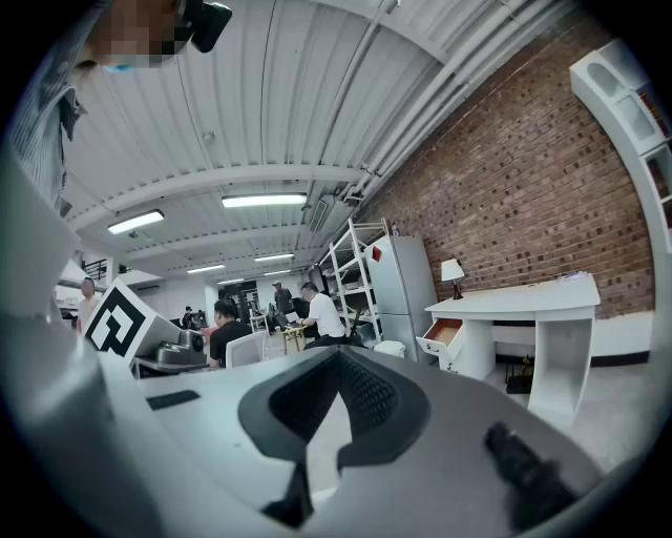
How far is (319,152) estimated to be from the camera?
191.5 centimetres

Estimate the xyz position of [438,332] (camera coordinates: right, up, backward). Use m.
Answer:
(0.905, -0.589, -1.223)

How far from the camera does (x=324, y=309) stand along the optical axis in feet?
6.339

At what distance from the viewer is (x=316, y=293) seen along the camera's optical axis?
2100mm

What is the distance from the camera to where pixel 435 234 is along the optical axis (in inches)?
67.06

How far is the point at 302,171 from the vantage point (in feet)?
6.739

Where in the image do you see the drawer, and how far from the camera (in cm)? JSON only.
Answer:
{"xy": [442, 334], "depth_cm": 116.5}

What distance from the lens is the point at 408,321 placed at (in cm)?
149.3

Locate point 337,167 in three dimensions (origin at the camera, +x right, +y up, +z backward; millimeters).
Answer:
(-6, 1594, -2276)

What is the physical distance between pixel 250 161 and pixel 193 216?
1821mm

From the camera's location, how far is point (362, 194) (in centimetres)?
251.2

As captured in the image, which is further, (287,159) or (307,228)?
(307,228)

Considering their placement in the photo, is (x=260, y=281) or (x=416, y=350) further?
(x=260, y=281)

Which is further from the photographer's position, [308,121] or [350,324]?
[350,324]

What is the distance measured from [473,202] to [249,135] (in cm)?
255.2

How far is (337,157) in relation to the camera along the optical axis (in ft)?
6.905

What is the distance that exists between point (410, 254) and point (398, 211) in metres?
0.874

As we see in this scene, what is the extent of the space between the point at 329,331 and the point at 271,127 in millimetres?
2570
